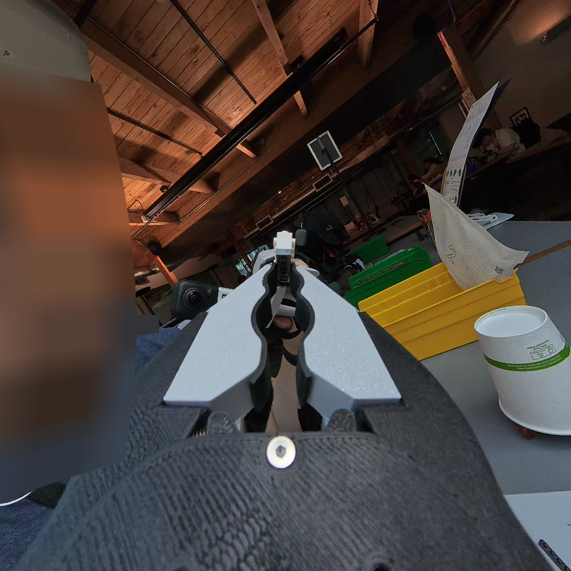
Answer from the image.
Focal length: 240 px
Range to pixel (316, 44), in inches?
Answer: I'd estimate 135 inches.
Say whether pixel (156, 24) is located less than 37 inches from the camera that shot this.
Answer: No.
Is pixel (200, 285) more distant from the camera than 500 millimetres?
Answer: No.
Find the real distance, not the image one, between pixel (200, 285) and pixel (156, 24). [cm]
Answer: Approximately 319 centimetres.
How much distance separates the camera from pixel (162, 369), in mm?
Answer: The camera is 72 millimetres from pixel (162, 369).
